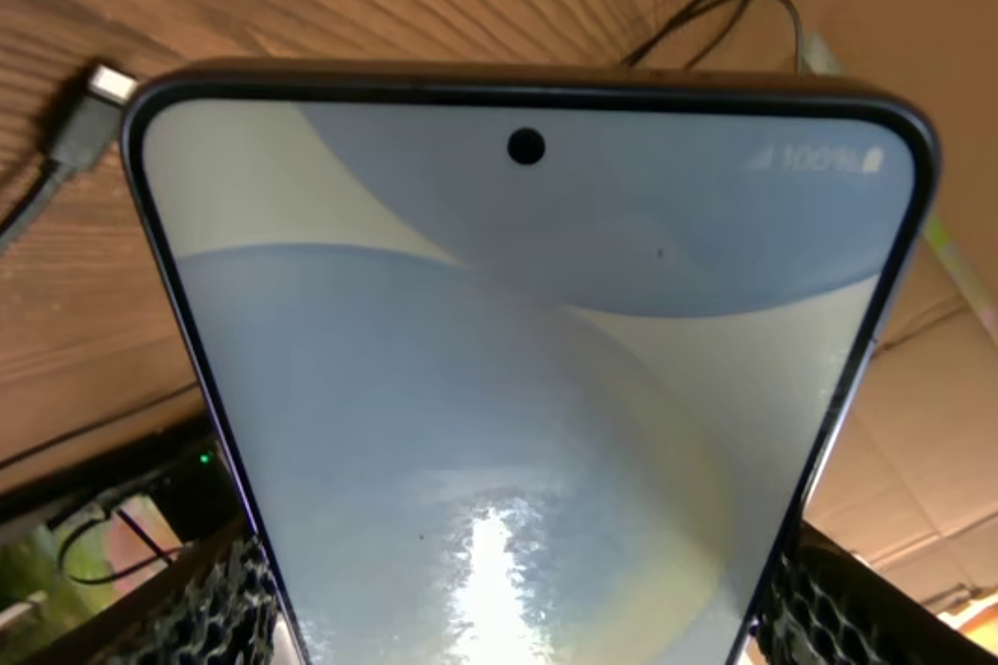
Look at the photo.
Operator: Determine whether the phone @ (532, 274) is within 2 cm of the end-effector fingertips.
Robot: no
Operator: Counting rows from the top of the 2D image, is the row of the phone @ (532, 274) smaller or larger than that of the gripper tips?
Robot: smaller
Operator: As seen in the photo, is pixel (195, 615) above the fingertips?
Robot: no
